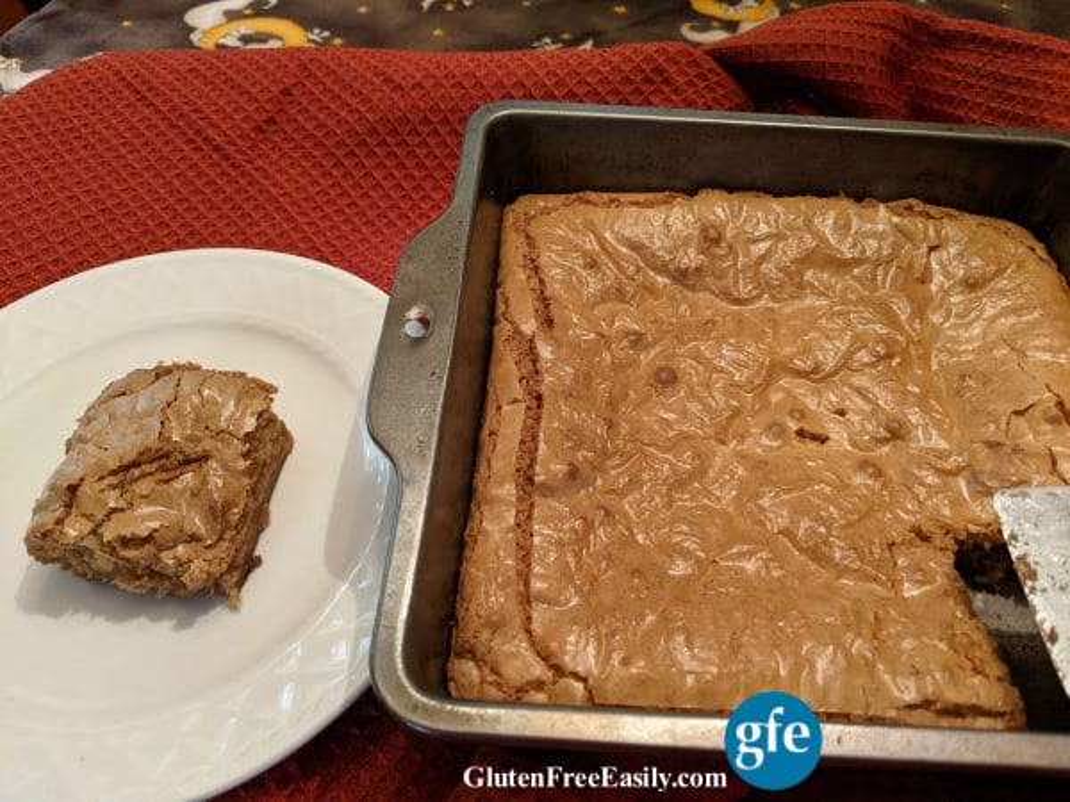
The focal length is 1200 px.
Query: For this image, determine the depth of the baking pan handle. Round it.
Result: Approximately 40 cm
